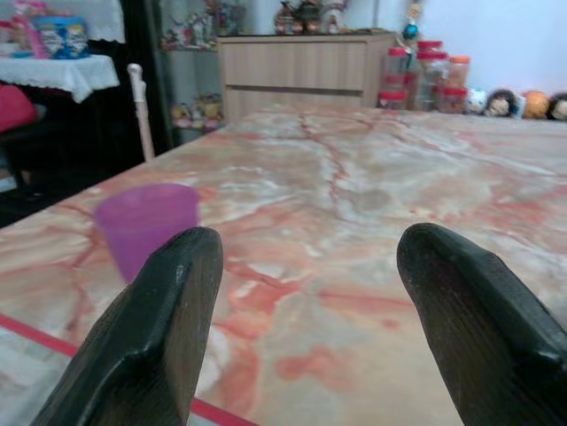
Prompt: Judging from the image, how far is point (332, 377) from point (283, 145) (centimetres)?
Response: About 47.9 centimetres

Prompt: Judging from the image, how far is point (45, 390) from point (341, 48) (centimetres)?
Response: About 119.1 centimetres

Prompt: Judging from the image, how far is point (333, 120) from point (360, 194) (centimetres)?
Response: About 41.4 centimetres

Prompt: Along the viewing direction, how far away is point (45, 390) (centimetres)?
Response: About 21.9 centimetres

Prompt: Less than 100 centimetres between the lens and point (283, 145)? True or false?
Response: True

